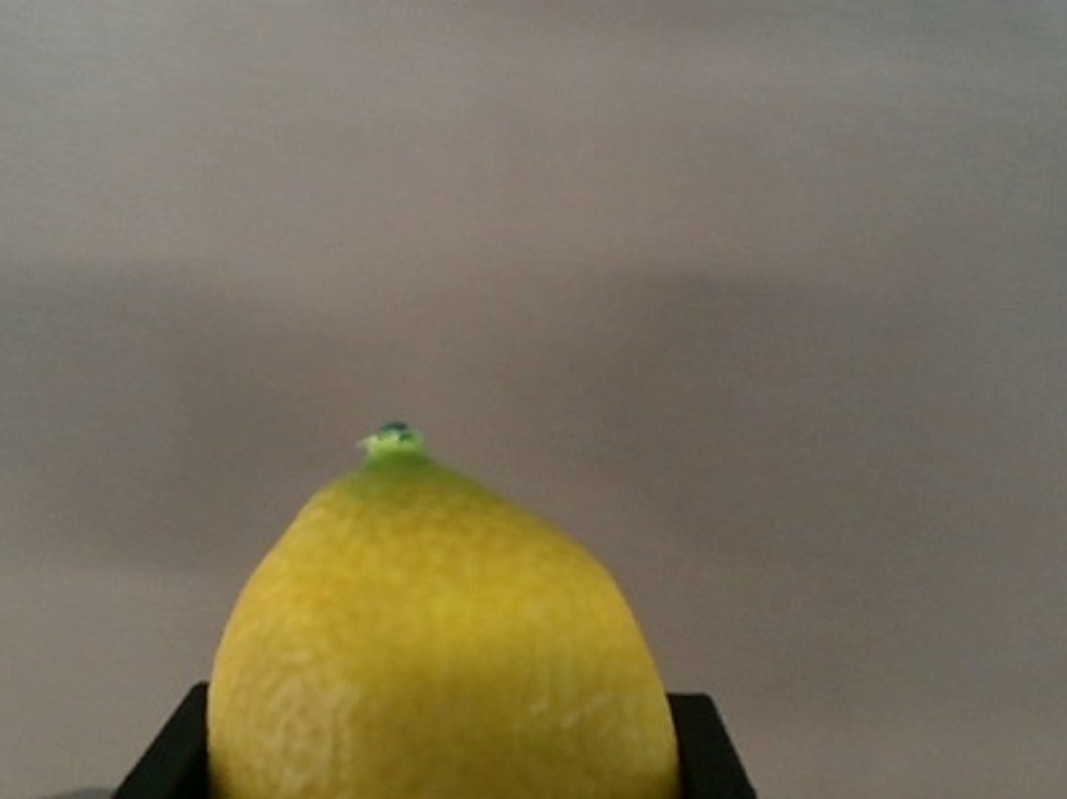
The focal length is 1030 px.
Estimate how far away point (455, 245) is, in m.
0.24
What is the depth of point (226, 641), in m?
0.13
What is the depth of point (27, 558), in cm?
26.7
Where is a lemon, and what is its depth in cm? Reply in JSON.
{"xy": [441, 736], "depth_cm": 11.1}
